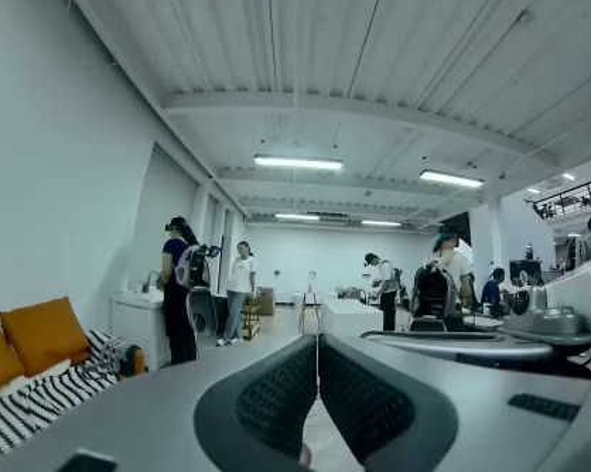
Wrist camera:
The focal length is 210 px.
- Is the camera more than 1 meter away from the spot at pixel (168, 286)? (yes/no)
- yes
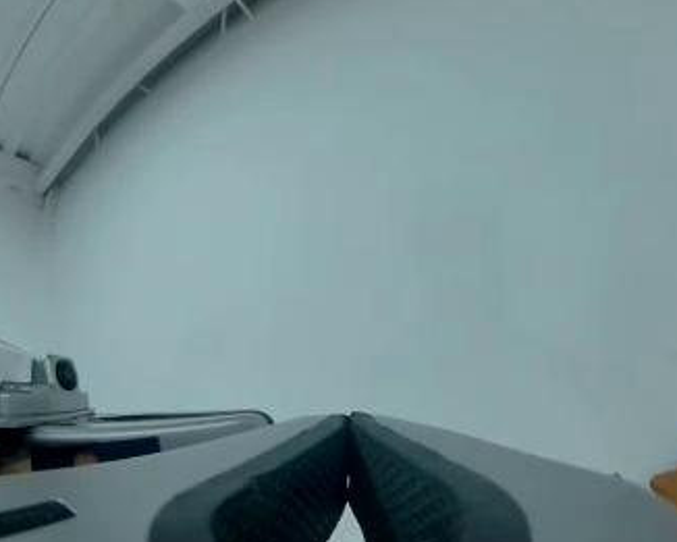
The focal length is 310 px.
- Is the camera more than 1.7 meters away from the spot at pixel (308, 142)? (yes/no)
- no
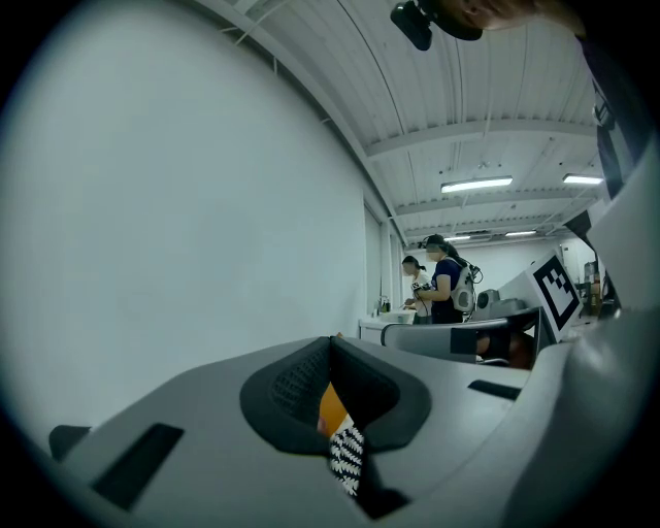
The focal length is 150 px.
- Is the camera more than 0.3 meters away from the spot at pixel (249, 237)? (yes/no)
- yes
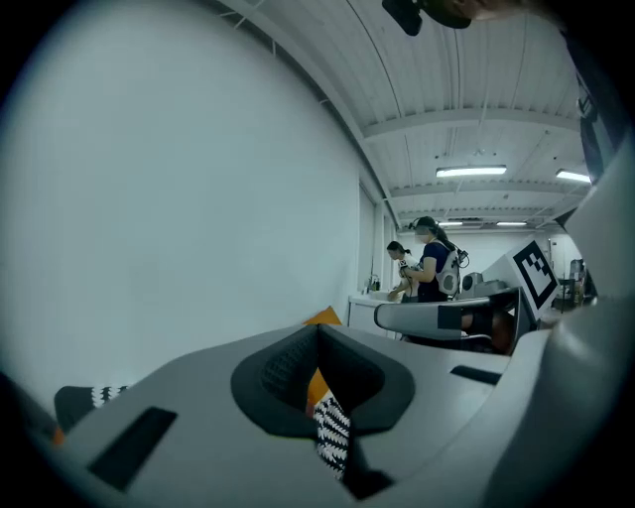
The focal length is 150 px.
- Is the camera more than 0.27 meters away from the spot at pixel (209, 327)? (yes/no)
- yes
